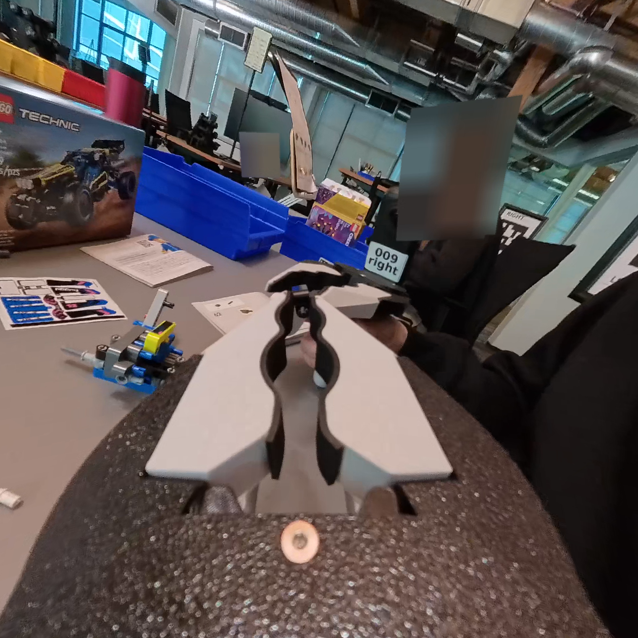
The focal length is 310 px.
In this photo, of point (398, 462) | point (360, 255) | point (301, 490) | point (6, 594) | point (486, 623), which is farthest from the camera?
point (360, 255)

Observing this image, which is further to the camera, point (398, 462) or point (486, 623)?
point (398, 462)

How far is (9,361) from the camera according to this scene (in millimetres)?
192

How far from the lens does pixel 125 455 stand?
0.064 meters

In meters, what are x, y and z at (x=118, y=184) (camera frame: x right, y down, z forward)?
(-0.257, -0.172, 0.383)

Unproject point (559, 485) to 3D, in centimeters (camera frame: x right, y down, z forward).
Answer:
(17.6, 12.3, 23.3)

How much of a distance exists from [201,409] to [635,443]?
0.276 meters

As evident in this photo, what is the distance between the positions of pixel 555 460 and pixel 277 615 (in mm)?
290

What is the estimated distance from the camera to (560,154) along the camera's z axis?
445.6 centimetres

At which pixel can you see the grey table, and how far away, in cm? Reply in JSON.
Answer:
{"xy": [15, 400], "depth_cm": 17.1}

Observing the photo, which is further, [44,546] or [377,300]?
[377,300]

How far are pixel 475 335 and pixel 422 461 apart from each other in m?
1.234

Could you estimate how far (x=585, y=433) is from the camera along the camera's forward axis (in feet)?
0.809

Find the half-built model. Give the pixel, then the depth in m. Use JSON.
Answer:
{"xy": [136, 354], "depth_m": 0.195}

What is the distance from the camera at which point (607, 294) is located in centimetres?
34.7

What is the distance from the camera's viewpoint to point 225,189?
71.0 centimetres

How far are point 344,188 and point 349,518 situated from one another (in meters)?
0.802

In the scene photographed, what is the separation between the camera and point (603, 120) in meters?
3.973

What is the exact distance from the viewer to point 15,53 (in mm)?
1294
